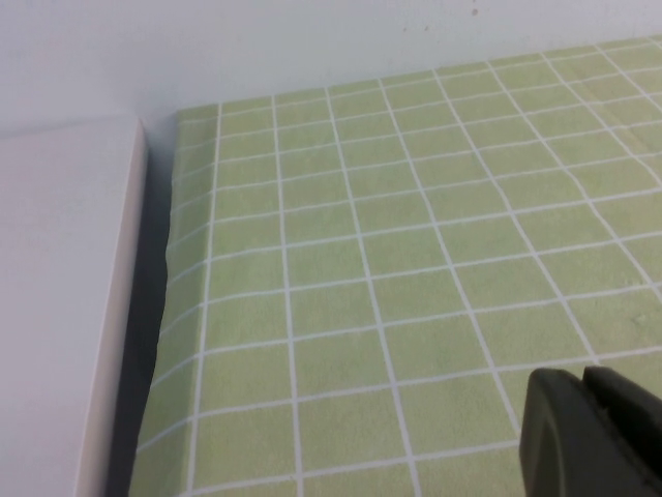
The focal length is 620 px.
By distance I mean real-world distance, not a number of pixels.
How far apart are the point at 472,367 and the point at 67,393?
213 mm

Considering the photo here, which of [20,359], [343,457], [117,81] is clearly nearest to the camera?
[343,457]

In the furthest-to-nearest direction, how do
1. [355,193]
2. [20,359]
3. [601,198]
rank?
[355,193] → [601,198] → [20,359]

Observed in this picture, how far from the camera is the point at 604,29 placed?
57.7 centimetres

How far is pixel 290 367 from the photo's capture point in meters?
0.329

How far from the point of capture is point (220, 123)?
0.552 metres

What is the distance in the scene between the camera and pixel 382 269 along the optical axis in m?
0.379

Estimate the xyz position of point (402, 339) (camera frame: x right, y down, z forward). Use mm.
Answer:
(41, 44, 334)

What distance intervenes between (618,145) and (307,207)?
0.743ft

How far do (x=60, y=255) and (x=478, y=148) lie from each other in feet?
1.015

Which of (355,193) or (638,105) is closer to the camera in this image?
(355,193)

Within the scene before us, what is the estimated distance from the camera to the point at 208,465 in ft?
0.951

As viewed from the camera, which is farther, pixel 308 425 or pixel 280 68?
pixel 280 68

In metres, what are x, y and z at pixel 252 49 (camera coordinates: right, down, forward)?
(-0.066, -0.184, 0.556)

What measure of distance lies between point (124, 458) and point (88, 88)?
1.168 ft

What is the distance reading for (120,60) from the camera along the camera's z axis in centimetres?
55.1

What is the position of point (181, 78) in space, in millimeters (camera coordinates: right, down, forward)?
(-131, -161, 566)

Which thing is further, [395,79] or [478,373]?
[395,79]

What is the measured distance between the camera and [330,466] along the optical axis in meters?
0.282

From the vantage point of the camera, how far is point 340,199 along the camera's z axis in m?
0.441

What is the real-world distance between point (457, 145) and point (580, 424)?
0.408 m

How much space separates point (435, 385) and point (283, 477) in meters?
0.086

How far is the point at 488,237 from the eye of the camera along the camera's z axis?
0.390m
